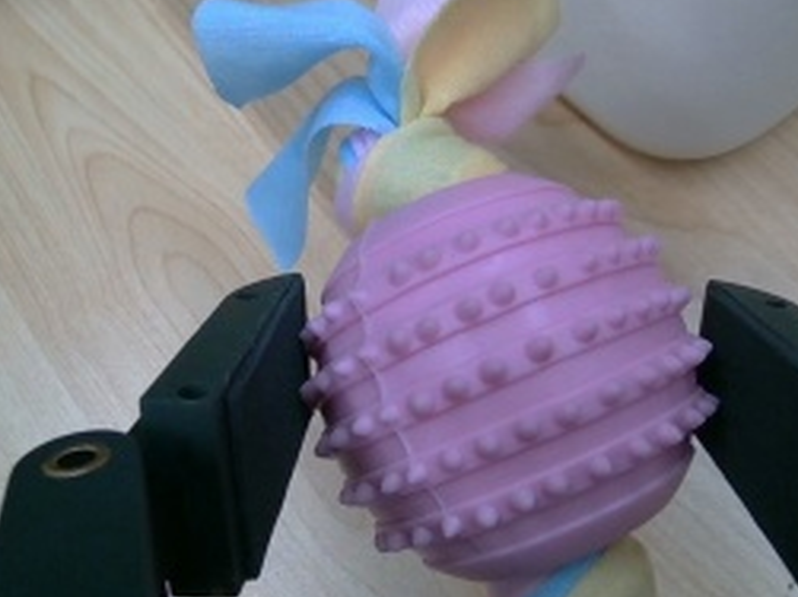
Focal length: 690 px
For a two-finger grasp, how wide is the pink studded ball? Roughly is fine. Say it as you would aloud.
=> Five centimetres
